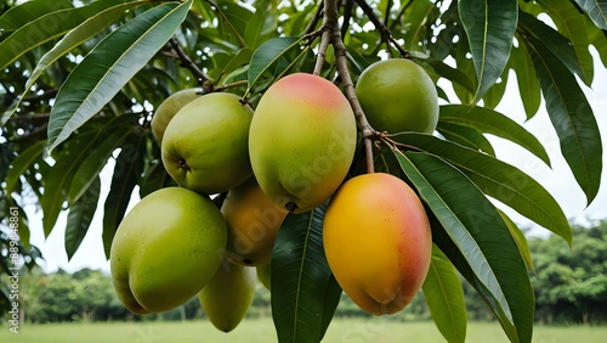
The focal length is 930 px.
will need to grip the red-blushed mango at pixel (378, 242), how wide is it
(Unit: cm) Maybe 8.3 cm.
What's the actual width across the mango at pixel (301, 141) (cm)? Maybe 8.5 cm.
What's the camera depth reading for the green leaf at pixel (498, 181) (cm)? Roughly 80.3 cm from the viewpoint.
